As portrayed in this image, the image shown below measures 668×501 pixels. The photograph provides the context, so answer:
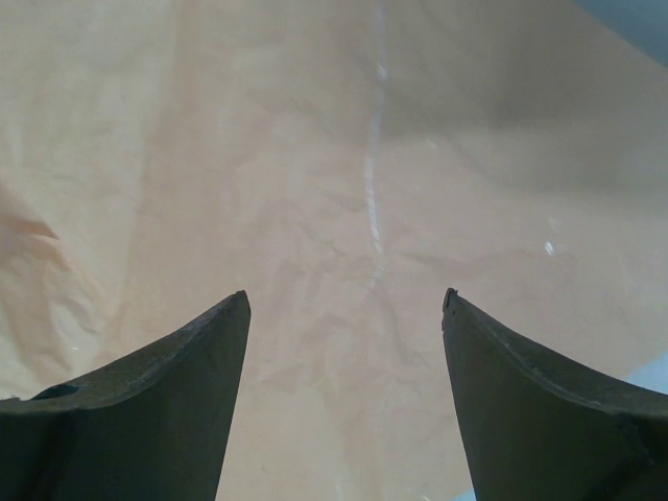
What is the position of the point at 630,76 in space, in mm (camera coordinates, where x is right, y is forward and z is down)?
(109, 159, -64)

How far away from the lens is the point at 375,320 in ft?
0.81

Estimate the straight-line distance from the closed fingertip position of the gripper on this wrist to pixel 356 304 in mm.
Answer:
103

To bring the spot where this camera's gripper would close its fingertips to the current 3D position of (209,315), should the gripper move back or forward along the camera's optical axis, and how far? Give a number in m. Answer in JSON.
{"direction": "back", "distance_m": 0.030}

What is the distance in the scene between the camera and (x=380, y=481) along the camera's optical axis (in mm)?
281

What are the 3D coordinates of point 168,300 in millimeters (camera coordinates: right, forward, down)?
(-121, 335, 37)

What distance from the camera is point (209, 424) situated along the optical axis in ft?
0.35

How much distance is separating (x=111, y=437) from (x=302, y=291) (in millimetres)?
206

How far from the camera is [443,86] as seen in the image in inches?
7.64

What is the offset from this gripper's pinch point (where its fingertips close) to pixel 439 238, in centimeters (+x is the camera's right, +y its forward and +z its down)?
(4.7, 6.5, -2.3)

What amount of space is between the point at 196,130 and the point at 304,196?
3.27 inches

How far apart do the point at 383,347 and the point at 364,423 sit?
58 millimetres

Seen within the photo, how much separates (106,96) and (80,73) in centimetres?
2.8

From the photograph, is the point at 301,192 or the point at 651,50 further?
the point at 301,192

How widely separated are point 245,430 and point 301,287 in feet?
0.46

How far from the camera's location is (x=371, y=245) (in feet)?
0.77

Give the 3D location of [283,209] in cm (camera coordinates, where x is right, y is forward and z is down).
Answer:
(-2.9, 25.8, -2.3)

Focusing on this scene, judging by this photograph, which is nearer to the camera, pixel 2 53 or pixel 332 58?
pixel 332 58

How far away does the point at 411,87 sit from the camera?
0.661ft

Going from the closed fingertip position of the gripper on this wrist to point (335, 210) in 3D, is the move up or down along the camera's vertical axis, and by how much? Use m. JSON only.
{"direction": "up", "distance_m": 0.038}

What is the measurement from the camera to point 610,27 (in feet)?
0.52

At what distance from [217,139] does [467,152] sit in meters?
0.15

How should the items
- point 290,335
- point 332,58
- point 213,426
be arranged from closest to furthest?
point 213,426 → point 332,58 → point 290,335

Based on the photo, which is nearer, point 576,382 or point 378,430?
point 576,382

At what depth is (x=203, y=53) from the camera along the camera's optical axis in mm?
255

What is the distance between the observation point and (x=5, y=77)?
34.9 cm

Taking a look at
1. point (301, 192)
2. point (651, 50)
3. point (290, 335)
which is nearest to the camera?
point (651, 50)
